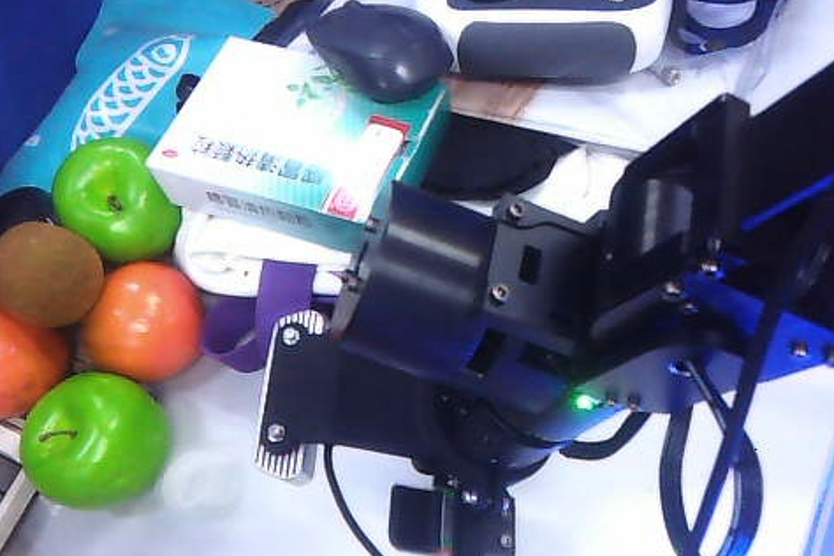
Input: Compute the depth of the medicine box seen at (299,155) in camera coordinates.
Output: approx. 0.447 metres
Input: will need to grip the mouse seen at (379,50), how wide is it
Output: approx. 0.055 metres
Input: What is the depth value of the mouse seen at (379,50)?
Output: approx. 0.439 metres
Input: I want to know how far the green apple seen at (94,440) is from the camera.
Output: approx. 0.455 metres
